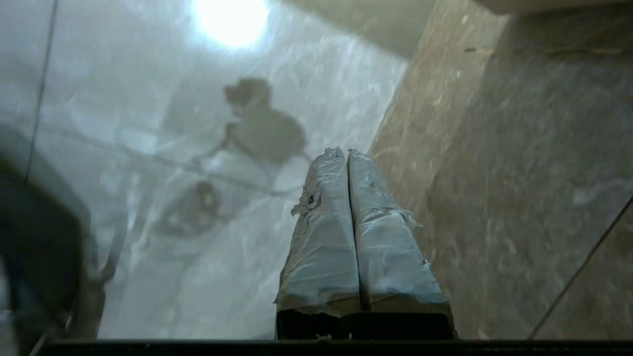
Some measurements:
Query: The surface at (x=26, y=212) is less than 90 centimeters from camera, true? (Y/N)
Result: Y
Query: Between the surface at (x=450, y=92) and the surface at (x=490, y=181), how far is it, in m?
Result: It's about 0.18 meters.
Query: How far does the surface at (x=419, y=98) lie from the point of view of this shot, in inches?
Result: It's roughly 23 inches from the lens.
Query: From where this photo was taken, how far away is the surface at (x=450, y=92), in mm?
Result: Its depth is about 509 millimeters.
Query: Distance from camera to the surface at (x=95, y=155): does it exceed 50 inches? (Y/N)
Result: N
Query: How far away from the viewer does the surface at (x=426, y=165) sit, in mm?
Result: It's about 517 millimeters away.
